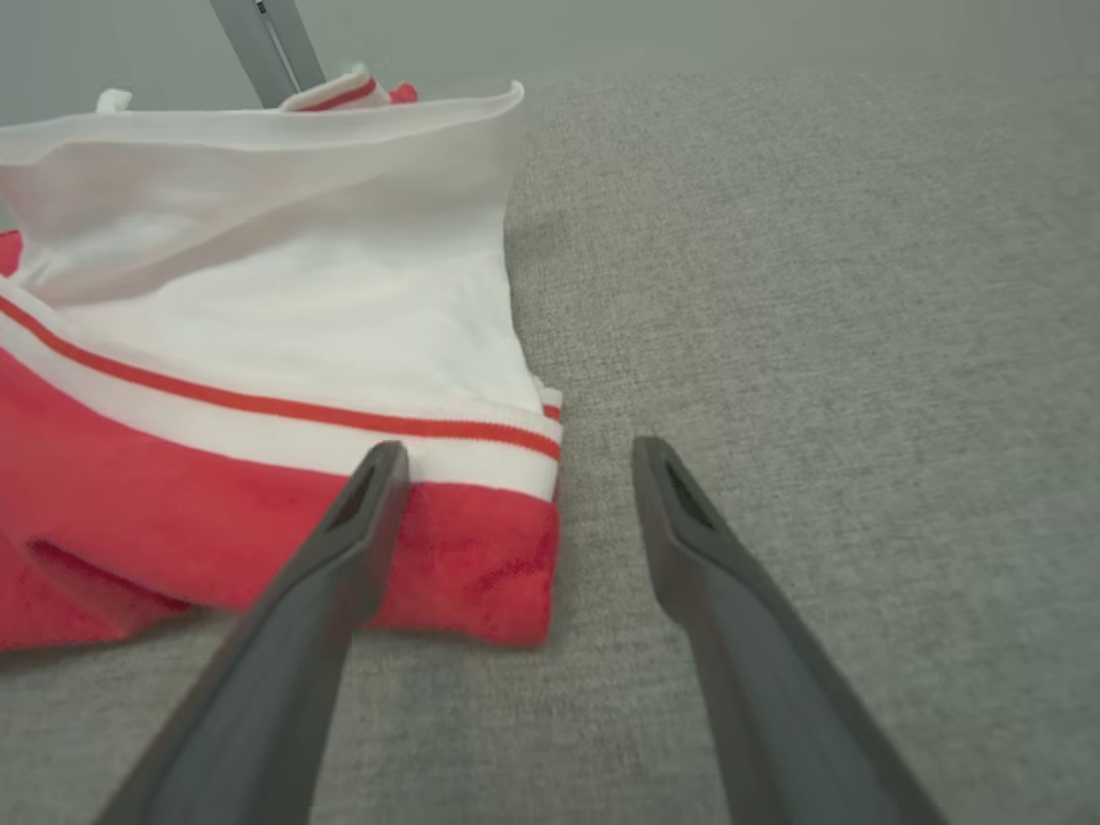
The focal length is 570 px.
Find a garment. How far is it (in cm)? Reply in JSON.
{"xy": [83, 397], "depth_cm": 13.2}
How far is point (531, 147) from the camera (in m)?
0.220
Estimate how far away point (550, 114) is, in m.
0.239
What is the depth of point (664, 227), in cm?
16.9
